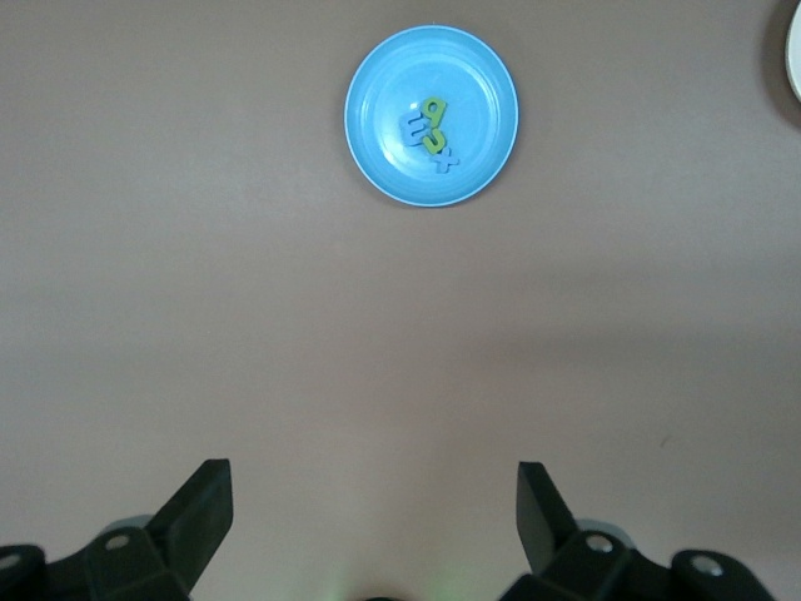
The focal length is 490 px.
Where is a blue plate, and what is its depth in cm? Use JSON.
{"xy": [432, 99], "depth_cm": 56.9}
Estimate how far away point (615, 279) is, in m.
0.603
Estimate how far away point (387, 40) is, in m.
0.542
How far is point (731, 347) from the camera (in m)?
0.611
